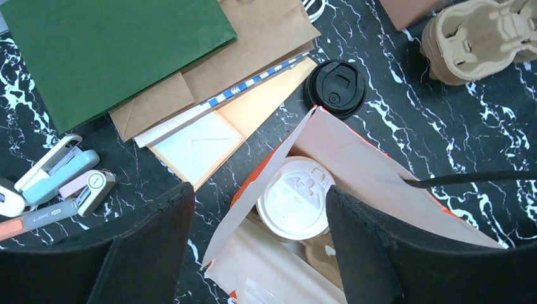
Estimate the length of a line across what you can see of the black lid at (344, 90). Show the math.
Actual size ≈ 8.5 cm
Endpoints: (307, 77), (364, 98)
Size in the image = √((364 - 307)² + (98 - 77)²) = 61 px
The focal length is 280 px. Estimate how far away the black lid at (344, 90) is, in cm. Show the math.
Depth = focal length · actual size / size in the image = 280 · 8.5 / 61 = 39.0 cm
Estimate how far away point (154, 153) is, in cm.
40.0
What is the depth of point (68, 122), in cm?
35.3
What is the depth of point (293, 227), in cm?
28.5
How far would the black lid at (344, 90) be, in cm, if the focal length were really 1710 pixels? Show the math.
Depth = focal length · actual size / size in the image = 1710 · 8.5 / 61 = 238.3 cm
